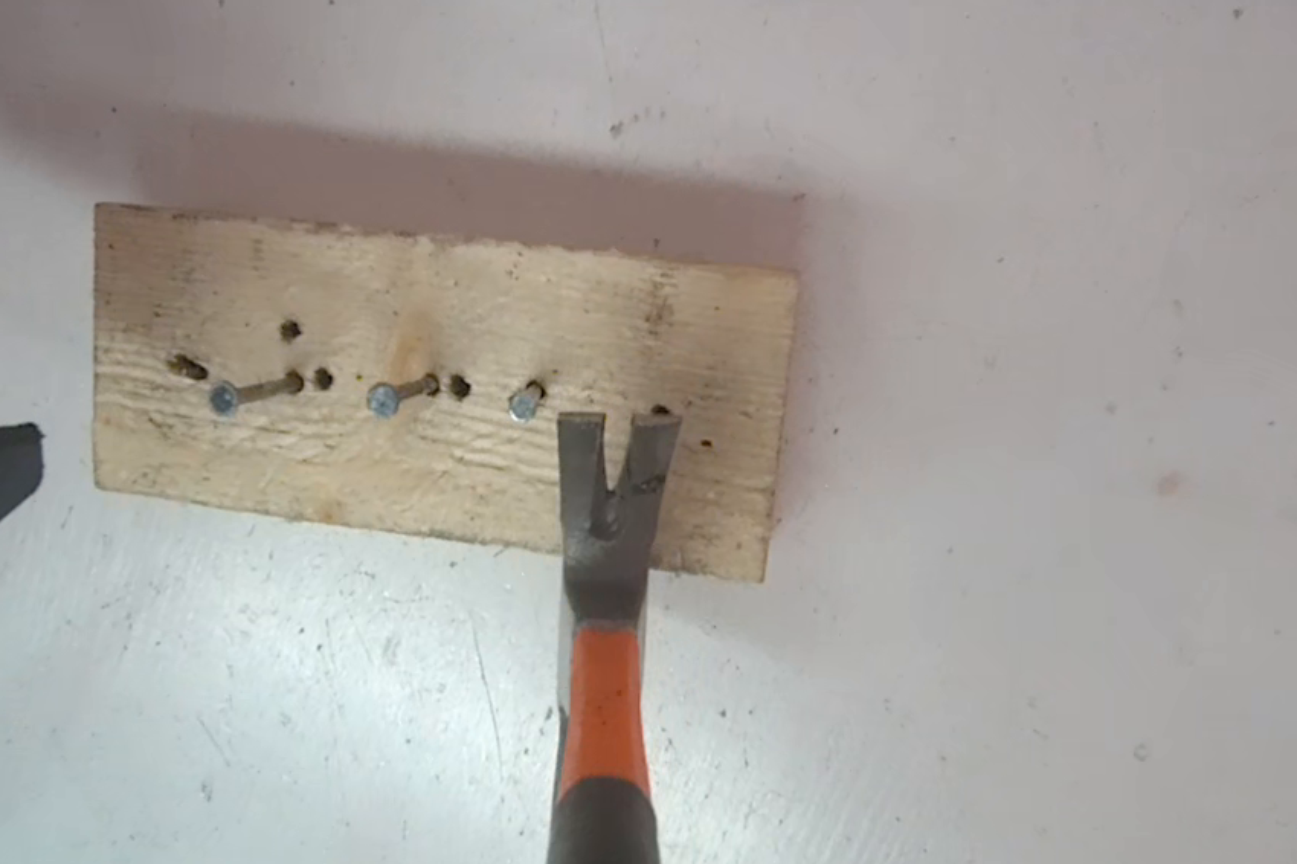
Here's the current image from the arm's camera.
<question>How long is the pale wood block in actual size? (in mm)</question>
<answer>200 mm</answer>
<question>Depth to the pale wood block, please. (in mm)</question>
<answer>277 mm</answer>
